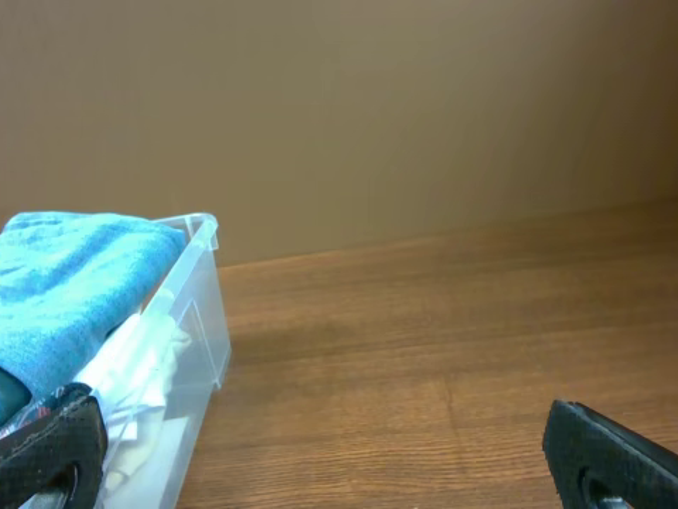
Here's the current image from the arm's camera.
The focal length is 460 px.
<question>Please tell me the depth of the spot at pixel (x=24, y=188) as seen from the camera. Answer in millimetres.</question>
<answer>589 millimetres.</answer>
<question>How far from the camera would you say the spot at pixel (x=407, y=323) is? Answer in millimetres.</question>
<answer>455 millimetres.</answer>
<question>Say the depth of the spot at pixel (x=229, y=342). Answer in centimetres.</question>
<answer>44.9 centimetres.</answer>
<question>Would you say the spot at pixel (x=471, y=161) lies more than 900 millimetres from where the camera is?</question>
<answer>No.</answer>
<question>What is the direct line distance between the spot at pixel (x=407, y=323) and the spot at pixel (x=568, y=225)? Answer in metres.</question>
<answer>0.289 metres.</answer>
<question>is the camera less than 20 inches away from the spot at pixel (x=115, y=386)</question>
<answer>Yes.</answer>
